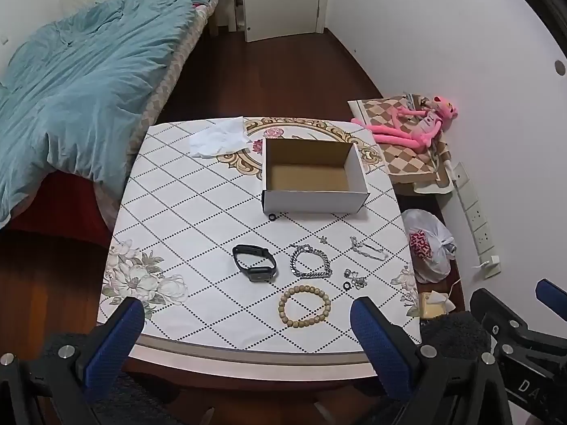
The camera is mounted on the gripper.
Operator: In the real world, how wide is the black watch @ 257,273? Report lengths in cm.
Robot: about 6.7 cm
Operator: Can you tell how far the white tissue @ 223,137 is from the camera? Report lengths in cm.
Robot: about 52.9 cm
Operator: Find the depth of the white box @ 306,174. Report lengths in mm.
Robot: about 484 mm
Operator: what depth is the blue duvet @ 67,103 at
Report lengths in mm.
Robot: about 406 mm
